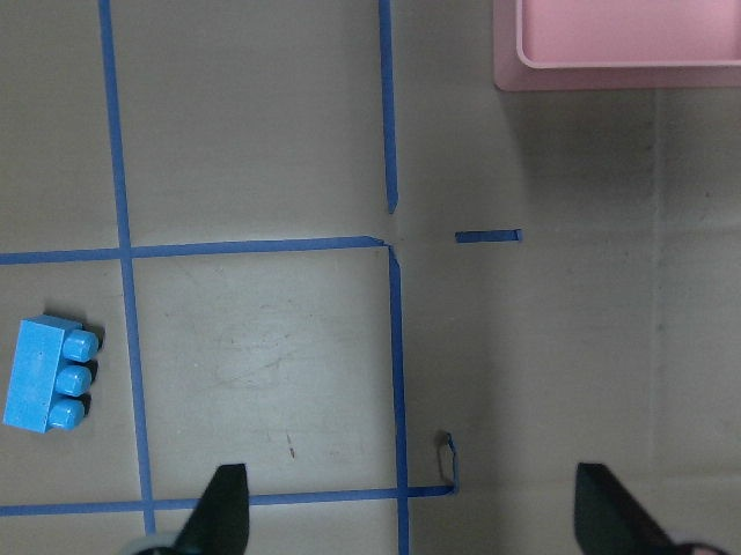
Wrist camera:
Prompt: Give the depth of the longer light-blue studded plastic brick relative to the camera. A rough figure will do.
Response: 46 centimetres

Prompt: My fingers vs the longer light-blue studded plastic brick: how far apart, left to right? A rough figure will do.
Response: left: 30 centimetres

